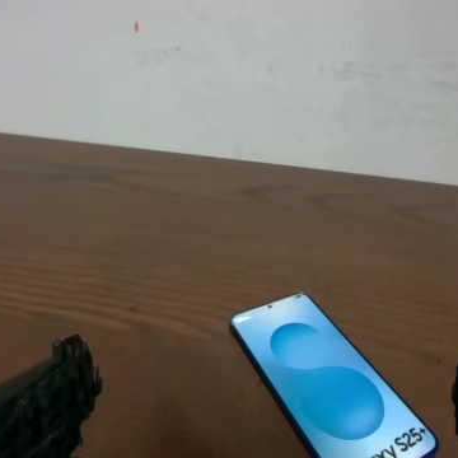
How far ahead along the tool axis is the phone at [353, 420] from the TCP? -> 11.2 centimetres.
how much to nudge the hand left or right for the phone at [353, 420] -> 5.0 centimetres to the right.
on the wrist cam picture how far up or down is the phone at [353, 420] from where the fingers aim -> 15.4 centimetres down.
